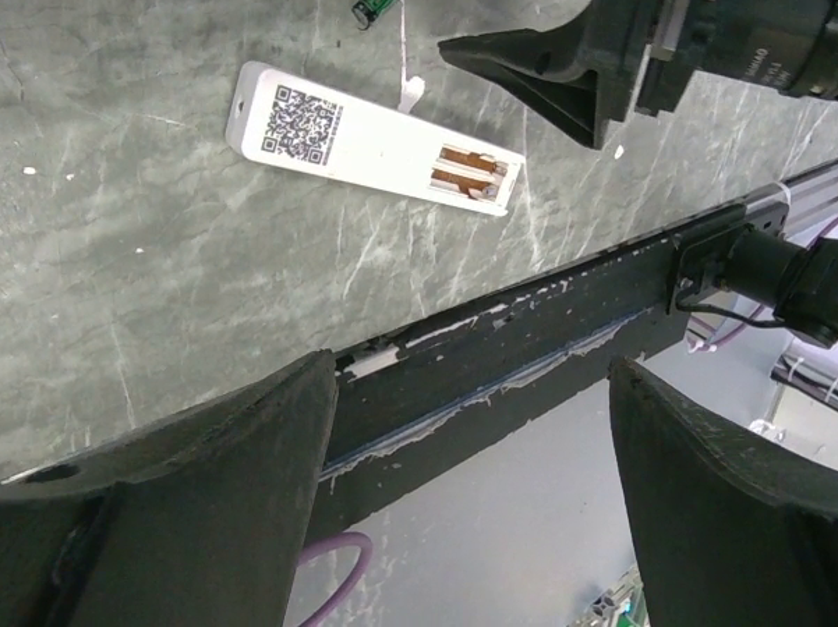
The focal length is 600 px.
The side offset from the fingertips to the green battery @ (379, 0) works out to 4.3 cm left.
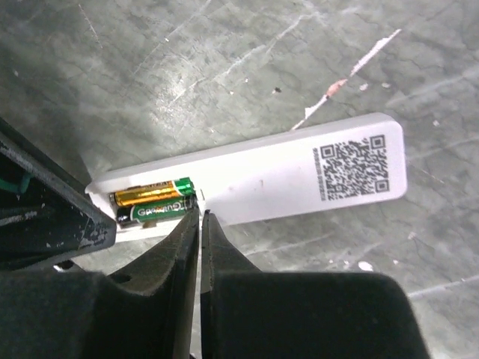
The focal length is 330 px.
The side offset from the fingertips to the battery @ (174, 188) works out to 1.2 cm left.
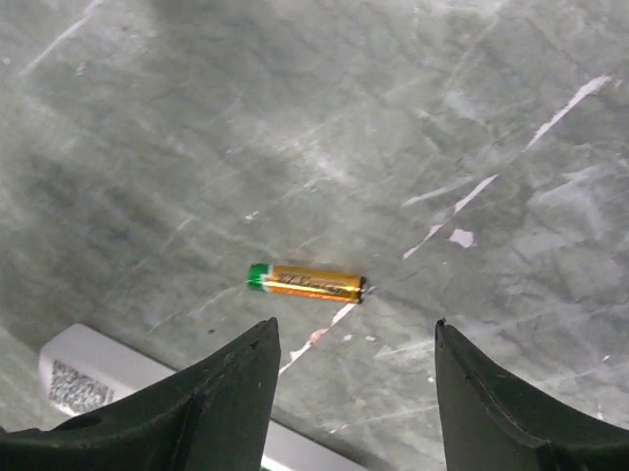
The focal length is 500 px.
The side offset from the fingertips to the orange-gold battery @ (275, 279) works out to 3.0 cm left.
